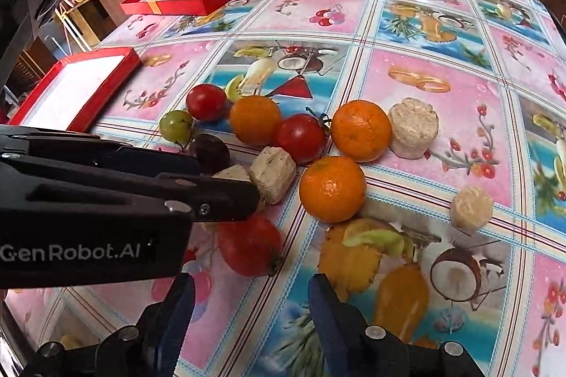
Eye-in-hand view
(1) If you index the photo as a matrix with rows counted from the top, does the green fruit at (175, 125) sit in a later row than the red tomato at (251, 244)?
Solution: no
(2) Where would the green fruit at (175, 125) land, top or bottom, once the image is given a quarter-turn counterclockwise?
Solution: bottom
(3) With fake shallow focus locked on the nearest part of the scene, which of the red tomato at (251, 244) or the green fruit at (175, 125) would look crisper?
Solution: the red tomato
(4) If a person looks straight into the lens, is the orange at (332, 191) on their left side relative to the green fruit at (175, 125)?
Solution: yes
